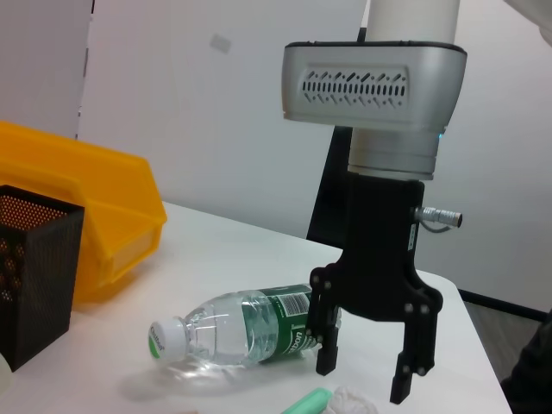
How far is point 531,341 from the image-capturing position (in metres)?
1.41

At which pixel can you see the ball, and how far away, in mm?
[349, 401], 376 mm

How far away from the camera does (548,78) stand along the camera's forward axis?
2.21 metres

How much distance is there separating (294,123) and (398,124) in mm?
540

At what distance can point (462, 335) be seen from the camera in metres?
0.61

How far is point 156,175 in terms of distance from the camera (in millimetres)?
852

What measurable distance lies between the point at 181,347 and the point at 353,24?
0.57 m

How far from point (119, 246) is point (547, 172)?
229.0cm

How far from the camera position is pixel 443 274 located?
2.50 meters

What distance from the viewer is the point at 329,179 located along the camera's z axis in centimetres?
199.3

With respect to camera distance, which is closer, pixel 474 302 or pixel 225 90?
pixel 225 90

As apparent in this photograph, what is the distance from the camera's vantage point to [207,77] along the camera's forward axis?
31.73 inches

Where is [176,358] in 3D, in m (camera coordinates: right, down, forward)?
(-0.069, 0.111, 0.390)

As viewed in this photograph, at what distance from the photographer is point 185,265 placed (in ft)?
2.04

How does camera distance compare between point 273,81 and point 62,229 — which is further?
point 273,81

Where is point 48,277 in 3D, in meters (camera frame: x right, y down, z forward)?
(-0.161, 0.050, 0.385)

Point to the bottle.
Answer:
(236, 330)

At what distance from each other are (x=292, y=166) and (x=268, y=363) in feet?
1.41

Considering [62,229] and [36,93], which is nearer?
[62,229]
